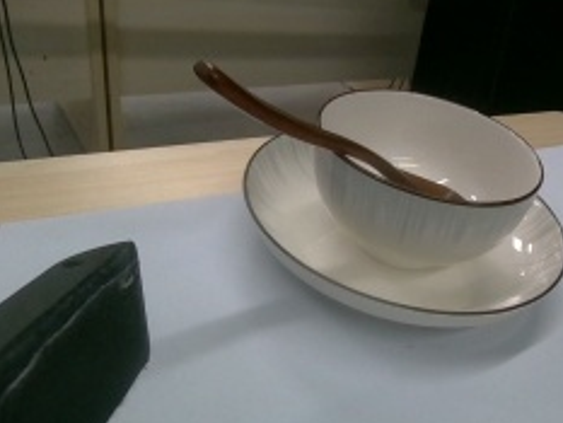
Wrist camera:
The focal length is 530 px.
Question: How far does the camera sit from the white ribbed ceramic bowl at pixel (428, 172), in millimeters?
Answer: around 299 mm

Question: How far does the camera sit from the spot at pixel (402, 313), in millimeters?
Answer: around 218 mm

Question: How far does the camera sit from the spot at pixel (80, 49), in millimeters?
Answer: around 1336 mm

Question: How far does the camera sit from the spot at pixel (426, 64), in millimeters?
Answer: around 1365 mm

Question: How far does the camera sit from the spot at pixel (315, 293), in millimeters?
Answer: around 261 mm

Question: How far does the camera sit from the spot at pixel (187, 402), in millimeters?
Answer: around 204 mm

